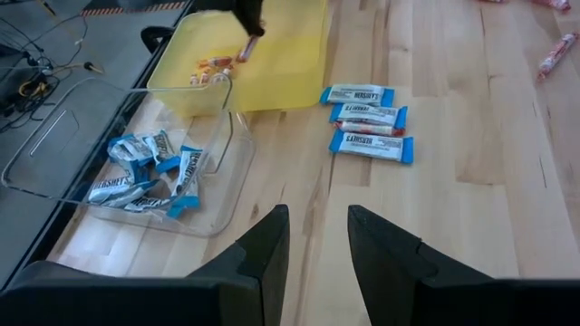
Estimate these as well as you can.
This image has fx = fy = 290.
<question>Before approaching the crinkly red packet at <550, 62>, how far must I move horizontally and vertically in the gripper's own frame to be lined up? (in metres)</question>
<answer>0.295 metres to the right and 0.053 metres up</answer>
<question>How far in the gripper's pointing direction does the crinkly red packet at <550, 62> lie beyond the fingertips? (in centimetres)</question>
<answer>Approximately 27.1 centimetres</answer>
